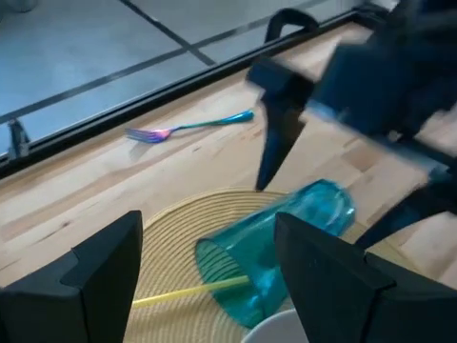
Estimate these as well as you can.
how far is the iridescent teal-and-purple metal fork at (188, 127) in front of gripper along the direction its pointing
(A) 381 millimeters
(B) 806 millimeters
(A)
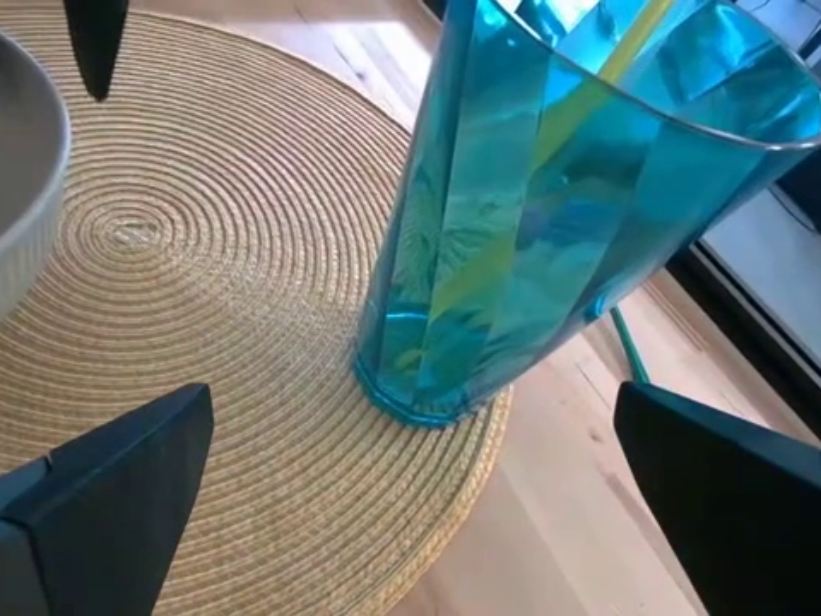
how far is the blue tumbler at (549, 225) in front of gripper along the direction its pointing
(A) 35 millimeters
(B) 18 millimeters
(A)
